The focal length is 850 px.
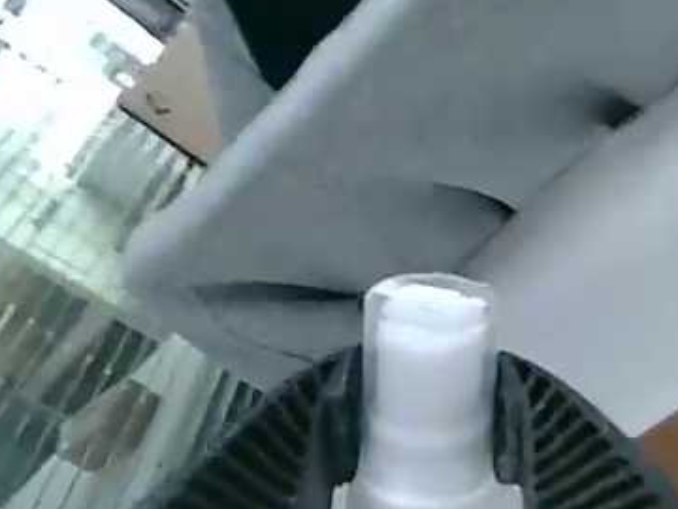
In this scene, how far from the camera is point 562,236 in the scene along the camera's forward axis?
0.503 meters

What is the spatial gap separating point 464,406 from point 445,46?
351mm

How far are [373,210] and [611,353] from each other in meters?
0.193

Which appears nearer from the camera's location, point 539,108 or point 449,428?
point 449,428

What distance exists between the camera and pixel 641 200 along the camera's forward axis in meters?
0.453

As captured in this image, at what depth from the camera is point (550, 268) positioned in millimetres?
492

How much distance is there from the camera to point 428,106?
1.581 feet

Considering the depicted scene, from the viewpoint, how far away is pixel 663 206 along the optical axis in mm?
432

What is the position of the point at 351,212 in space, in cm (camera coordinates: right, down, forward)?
(0.8, -2.7, 53.4)

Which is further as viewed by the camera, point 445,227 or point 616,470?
point 445,227

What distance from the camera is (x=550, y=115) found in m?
0.499

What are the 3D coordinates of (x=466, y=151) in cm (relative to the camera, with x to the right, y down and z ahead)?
(7.7, -6.3, 51.4)

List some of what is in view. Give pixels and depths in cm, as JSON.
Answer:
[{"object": "grey sofa", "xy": [622, 31], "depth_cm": 46.0}]

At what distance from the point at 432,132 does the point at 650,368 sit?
19.8cm

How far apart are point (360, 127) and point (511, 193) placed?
0.406 ft

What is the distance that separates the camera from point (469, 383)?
12.9 cm

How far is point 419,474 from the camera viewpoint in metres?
0.130
